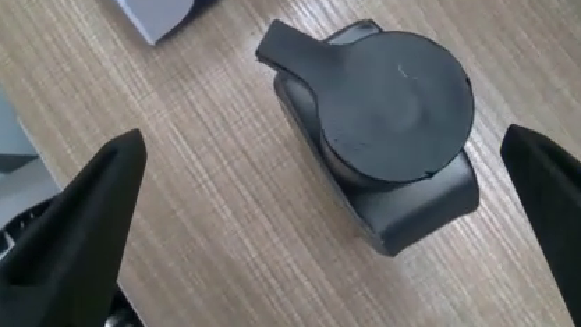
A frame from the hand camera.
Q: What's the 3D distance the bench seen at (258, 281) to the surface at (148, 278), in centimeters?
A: 5.4
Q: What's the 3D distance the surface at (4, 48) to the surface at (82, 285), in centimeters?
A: 21.1
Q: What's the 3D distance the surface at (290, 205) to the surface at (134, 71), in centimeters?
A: 10.5
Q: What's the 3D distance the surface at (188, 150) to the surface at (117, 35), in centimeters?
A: 7.2
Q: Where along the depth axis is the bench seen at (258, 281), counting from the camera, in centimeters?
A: 21.6
